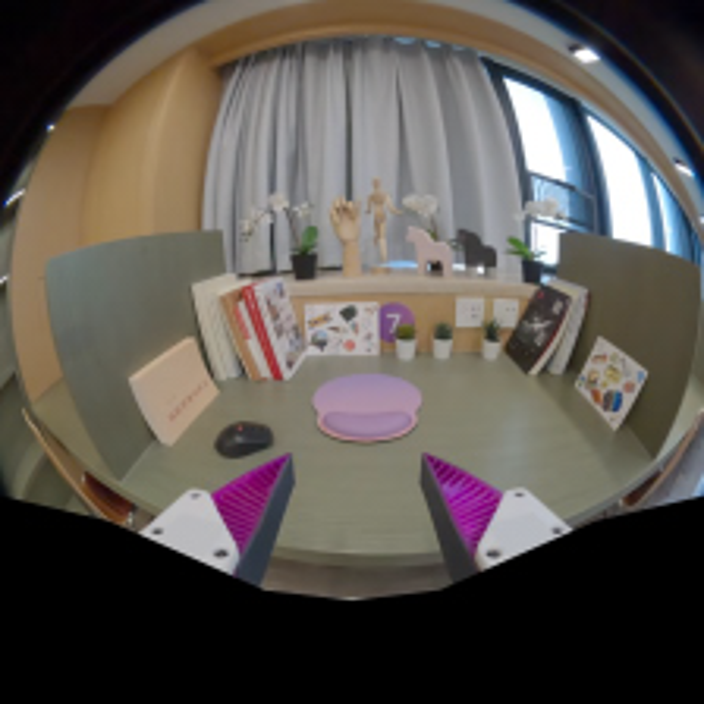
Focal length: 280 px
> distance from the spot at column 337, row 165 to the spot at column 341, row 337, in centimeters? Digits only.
70.8
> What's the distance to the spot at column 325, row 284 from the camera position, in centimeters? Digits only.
75.4
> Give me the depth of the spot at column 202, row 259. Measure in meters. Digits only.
0.621
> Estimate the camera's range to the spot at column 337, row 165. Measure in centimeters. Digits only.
90.7
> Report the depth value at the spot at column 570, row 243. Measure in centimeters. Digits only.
54.3
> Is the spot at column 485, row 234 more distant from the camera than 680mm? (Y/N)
Y
